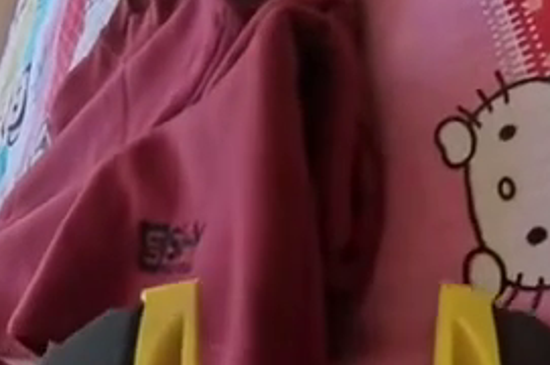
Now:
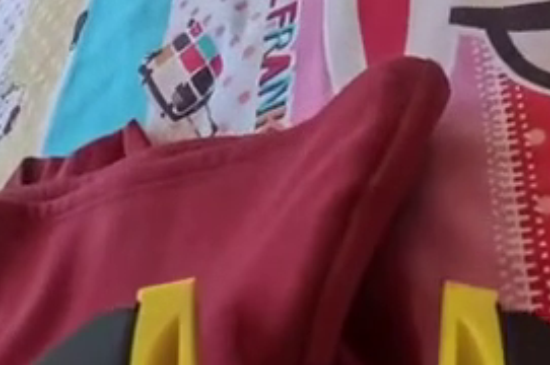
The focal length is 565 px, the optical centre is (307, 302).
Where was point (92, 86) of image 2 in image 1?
hidden
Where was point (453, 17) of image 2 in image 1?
out of view
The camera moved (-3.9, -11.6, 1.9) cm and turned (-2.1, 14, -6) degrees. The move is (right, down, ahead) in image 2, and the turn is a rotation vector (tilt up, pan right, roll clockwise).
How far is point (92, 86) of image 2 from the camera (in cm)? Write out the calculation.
In image 1: hidden, so can't triangulate
Estimated depth ≈ 42.3 cm
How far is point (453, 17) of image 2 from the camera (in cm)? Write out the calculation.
In image 1: out of view, so can't triangulate
Estimated depth ≈ 25.2 cm
